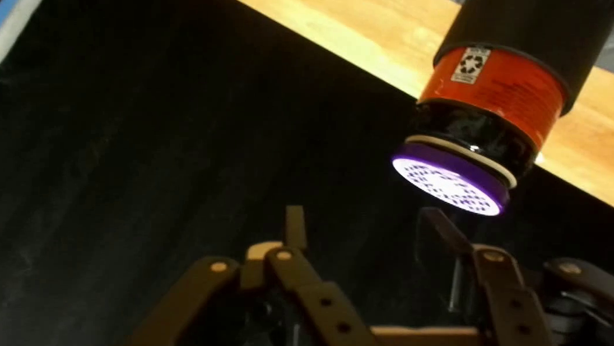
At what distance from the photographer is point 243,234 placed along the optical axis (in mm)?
707

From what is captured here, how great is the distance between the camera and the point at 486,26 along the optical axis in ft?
0.774

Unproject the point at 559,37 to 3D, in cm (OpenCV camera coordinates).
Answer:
(12.9, -7.0, 22.8)

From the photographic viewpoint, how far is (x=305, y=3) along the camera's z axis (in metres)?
0.421

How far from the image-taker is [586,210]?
745mm

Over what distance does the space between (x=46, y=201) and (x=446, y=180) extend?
0.694m

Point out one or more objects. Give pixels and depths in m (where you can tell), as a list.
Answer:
- cup [497, 88]: 0.224 m
- rubber band [466, 155]

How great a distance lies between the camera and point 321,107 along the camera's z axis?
729mm

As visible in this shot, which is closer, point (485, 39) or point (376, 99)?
point (485, 39)

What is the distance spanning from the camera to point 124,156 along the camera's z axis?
0.707 meters

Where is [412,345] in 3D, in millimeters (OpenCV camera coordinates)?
(22, 37, 92)

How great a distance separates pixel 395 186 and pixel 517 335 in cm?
64.2

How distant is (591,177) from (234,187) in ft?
1.595

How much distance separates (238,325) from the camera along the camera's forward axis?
11.4 cm

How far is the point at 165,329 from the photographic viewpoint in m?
0.091

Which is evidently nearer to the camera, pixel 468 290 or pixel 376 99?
pixel 468 290

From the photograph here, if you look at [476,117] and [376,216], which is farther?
[376,216]

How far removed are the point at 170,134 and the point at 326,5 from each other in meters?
0.410
